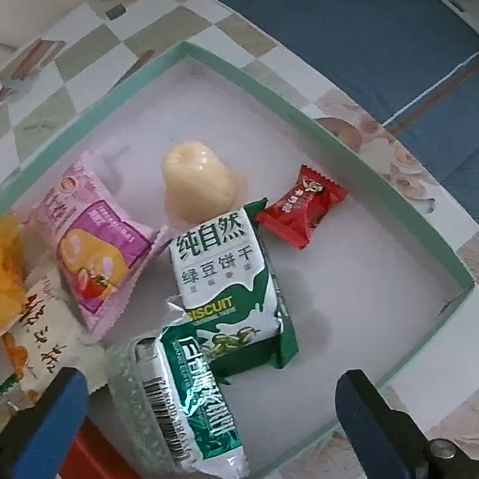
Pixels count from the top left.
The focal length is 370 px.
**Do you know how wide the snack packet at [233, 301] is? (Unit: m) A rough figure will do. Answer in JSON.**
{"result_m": 0.04}

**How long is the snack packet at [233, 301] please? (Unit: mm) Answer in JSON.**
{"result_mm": 70}

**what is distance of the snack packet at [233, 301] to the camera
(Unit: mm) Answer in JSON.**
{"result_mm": 157}

